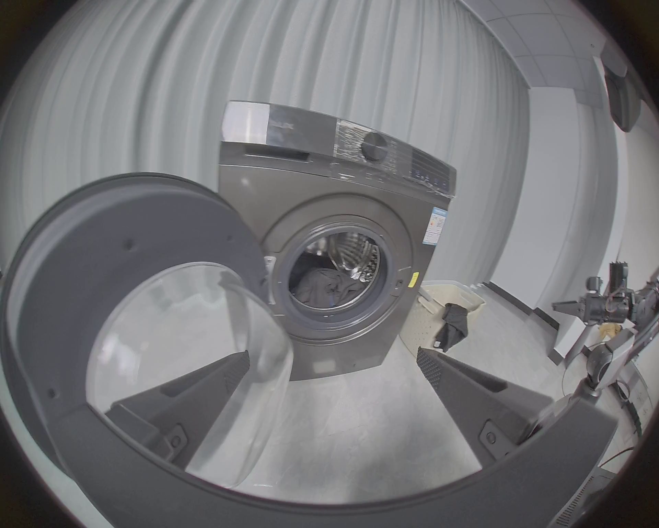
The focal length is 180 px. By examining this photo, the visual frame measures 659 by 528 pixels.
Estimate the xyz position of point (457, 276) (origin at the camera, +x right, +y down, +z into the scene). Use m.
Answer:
(1.318, 0.142, 1.594)

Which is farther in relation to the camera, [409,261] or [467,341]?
[467,341]

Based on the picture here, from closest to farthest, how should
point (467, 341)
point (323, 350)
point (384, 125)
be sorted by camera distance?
point (323, 350)
point (384, 125)
point (467, 341)

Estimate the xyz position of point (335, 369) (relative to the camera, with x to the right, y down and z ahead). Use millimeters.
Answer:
(24, 415, 636)

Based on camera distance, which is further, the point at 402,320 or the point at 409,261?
the point at 402,320

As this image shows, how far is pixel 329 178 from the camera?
13.22 inches

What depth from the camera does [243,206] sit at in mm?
318

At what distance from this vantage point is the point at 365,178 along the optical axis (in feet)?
1.155

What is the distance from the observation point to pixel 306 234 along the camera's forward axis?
1.263 feet

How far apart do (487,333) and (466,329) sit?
829 millimetres

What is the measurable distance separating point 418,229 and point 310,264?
0.433m

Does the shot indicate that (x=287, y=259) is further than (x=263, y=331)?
Yes

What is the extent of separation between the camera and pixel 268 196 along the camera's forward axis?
323 millimetres

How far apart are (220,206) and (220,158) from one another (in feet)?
0.544

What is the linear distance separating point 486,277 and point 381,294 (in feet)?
7.718

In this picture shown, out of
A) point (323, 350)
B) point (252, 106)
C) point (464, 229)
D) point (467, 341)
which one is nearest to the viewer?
point (252, 106)

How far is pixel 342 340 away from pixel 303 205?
1.453 feet

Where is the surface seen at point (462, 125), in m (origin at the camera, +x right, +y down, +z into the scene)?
(0.935, -0.969, 0.864)

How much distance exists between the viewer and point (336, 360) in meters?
0.609

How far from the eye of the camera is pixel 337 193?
14.19 inches

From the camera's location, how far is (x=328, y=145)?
11.83 inches

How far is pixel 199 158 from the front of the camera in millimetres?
621

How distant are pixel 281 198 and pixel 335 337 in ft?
1.450
